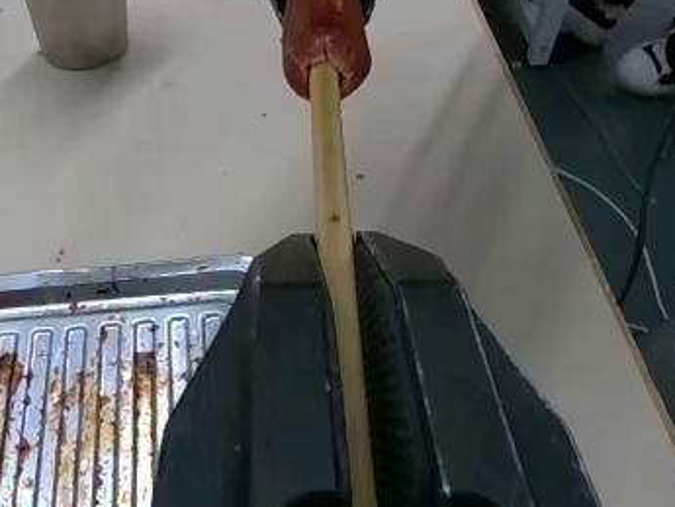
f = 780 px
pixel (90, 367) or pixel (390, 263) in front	Pixel (390, 263)
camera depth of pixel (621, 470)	25.3 centimetres
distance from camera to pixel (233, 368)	6.9 centimetres
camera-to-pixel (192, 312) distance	27.7 centimetres
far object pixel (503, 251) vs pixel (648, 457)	Pixel (503, 251)
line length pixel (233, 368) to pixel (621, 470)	21.7 centimetres
